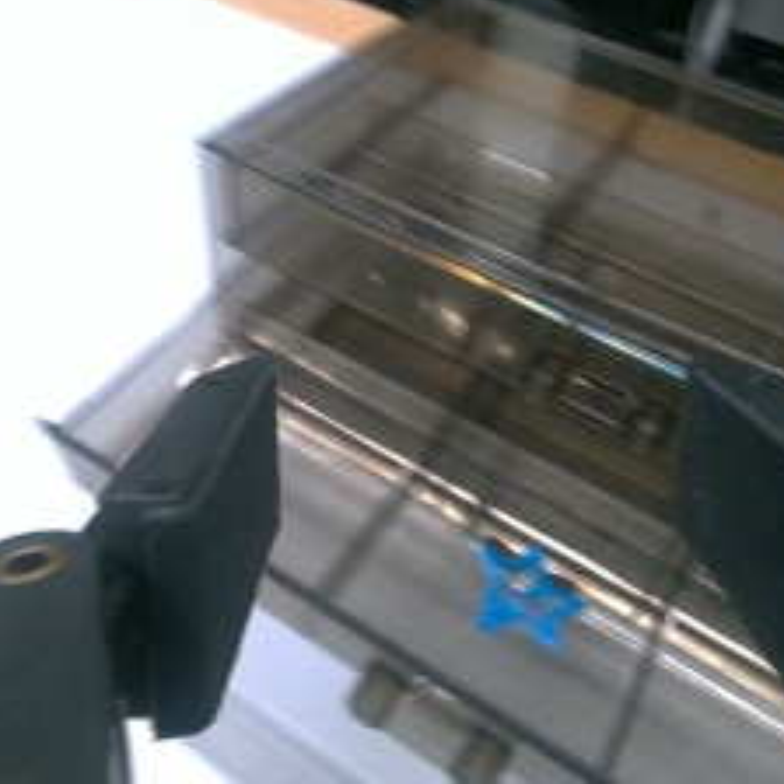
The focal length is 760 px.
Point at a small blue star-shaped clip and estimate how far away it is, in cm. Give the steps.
Position in the image: (526, 600)
Edge pixels: (489, 584), (584, 608)
Apparent size = √((584 − 489)² + (608 − 584)²) = 98 px
True size ≈ 2.7 cm
Depth = focal length × true size ÷ apparent size = 760 × 2.7 ÷ 98 = 20.9 cm
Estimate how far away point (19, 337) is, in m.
0.278
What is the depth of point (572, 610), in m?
0.212
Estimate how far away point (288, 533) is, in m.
0.235
